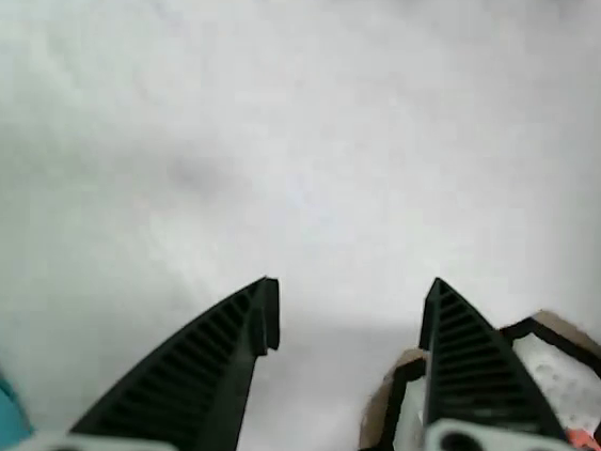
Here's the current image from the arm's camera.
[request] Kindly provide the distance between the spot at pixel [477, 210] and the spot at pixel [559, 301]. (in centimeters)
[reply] 6.8 cm
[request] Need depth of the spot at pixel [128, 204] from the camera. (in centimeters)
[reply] It's roughly 18.6 cm from the lens.
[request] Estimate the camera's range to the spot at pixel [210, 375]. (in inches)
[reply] Somewhere near 3.8 in.
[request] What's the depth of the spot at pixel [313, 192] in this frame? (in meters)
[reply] 0.189 m, roughly.
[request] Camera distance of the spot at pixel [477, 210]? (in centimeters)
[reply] Roughly 19.8 cm from the viewpoint.
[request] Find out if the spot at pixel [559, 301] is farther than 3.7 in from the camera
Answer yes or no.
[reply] Yes
